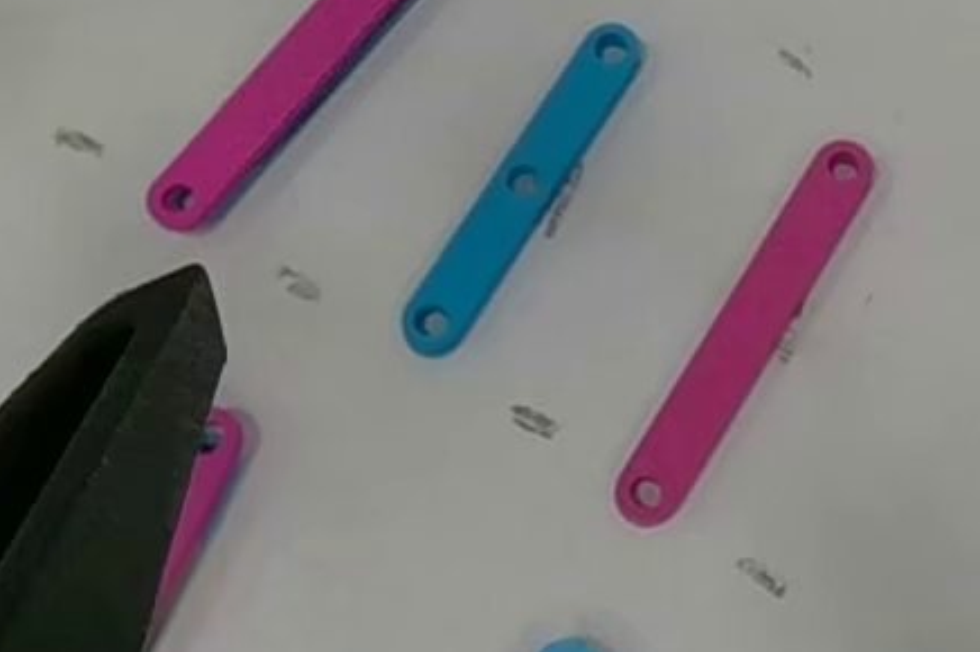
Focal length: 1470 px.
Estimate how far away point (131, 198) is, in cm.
44.3
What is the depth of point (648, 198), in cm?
43.4
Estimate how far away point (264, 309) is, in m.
0.43
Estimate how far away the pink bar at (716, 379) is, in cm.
43.3
